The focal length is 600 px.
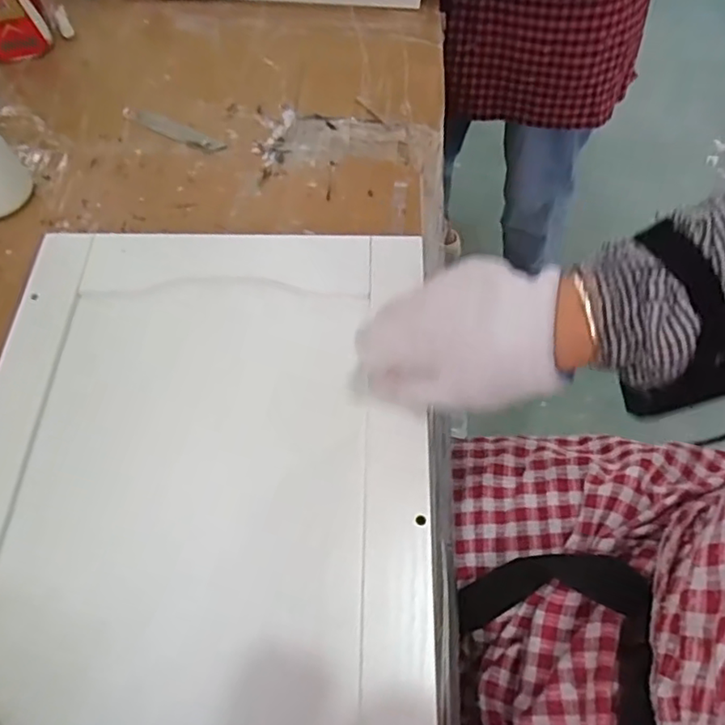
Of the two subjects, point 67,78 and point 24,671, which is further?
point 67,78

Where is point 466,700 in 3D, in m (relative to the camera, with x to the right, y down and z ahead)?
(0.082, 0.267, 0.475)

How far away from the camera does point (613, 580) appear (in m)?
0.39

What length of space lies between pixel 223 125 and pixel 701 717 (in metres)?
0.55

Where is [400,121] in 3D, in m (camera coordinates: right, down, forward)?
(0.036, -0.228, 0.570)

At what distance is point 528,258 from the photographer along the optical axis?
1.33m

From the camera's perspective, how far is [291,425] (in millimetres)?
419

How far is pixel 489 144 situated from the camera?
4.661ft

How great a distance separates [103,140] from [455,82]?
0.56 metres

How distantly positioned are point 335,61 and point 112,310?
0.35 m

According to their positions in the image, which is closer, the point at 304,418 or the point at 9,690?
the point at 9,690

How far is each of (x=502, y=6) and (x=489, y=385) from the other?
674 mm

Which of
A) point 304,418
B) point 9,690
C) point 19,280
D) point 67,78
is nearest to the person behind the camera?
point 9,690

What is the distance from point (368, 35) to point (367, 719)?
2.068ft

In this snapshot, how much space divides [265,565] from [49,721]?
136mm

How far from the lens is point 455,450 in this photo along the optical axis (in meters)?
0.51

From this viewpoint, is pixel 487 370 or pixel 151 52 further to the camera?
pixel 151 52

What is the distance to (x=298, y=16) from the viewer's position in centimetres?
66.5

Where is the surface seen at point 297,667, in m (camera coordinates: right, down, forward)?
(-0.037, 0.175, 0.345)

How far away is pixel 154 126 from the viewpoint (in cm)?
55.6

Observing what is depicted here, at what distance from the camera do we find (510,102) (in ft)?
2.97

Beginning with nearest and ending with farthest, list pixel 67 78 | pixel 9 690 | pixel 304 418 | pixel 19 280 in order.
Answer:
pixel 9 690 → pixel 304 418 → pixel 19 280 → pixel 67 78

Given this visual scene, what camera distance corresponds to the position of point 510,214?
1.16 m
